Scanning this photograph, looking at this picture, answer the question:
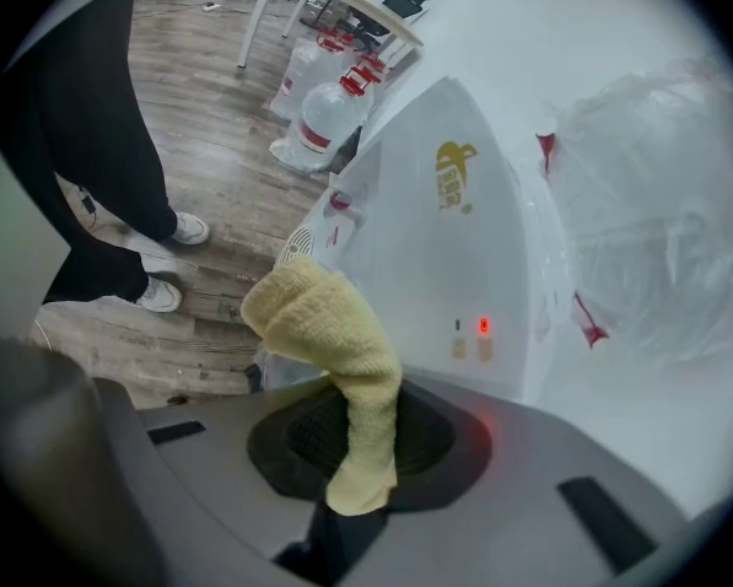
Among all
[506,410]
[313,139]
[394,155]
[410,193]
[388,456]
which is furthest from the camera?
[313,139]

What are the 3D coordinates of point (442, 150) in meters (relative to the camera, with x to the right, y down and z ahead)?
(0.050, -0.095, 0.100)

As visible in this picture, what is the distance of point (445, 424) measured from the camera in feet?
0.20

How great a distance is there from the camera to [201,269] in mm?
583

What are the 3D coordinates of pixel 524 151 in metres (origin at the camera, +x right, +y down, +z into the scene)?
(0.077, -0.069, 0.059)

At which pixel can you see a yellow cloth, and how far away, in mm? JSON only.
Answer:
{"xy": [337, 355], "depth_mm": 83}

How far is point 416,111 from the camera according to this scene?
12.9cm

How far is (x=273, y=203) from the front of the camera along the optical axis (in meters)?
0.75

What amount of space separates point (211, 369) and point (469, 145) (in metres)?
0.89

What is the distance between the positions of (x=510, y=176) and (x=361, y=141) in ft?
4.06

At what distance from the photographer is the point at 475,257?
81mm

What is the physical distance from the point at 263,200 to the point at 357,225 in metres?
0.74

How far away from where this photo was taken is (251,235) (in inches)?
27.42

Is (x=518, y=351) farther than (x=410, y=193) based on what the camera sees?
No

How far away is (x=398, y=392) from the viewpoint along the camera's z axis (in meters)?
0.09

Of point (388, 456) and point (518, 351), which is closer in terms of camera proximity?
point (518, 351)

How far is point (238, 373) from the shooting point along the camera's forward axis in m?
0.63

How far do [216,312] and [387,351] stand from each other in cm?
78.0
